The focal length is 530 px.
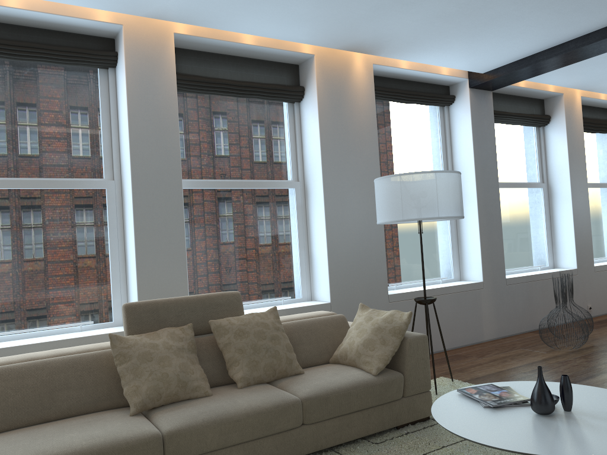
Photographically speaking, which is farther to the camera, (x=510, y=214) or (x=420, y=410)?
(x=510, y=214)

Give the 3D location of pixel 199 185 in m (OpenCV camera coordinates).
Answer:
(-0.91, -0.37, 4.62)

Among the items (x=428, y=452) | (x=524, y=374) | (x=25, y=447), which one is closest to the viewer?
(x=25, y=447)

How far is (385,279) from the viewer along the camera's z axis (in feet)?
17.1

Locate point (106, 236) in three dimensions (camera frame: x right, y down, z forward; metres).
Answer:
(-1.57, 0.07, 4.19)

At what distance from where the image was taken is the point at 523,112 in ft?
22.8

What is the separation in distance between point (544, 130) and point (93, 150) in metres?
5.89

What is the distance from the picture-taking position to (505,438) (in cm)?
213

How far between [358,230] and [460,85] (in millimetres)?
2364

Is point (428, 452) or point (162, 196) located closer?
point (428, 452)

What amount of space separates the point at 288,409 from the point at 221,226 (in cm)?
217

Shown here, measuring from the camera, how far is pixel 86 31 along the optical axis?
409 centimetres

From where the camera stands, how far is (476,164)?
236 inches

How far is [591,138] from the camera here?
7.92 m

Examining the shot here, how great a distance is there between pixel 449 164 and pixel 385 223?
6.98 feet

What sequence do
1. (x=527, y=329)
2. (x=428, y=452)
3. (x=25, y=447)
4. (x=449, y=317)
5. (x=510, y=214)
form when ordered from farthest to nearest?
1. (x=510, y=214)
2. (x=527, y=329)
3. (x=449, y=317)
4. (x=428, y=452)
5. (x=25, y=447)

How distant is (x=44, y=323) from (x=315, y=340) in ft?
6.69

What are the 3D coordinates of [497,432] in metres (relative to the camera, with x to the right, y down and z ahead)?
(0.81, 0.85, 2.19)

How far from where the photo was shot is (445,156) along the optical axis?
6271 millimetres

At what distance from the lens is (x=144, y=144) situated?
13.3 ft

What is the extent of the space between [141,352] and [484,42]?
4031 millimetres

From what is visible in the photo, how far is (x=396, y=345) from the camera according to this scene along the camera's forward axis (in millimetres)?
3406

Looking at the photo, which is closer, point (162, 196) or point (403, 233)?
point (162, 196)
